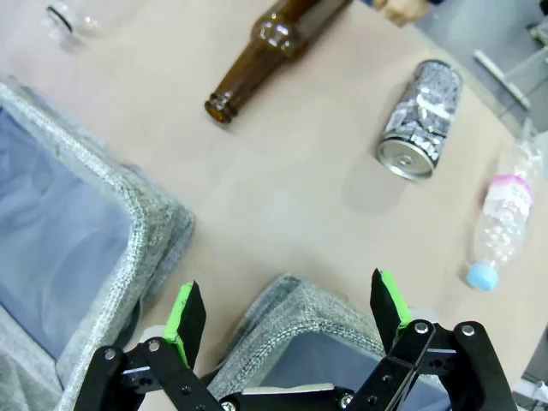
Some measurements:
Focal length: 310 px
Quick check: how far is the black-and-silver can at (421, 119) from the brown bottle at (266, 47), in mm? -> 140 millimetres
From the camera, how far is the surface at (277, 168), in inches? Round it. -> 10 inches
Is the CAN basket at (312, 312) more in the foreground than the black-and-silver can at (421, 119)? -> yes
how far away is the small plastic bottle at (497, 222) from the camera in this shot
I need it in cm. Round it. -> 25 centimetres
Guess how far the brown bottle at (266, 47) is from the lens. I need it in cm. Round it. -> 23 centimetres
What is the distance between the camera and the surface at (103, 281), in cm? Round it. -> 22 centimetres
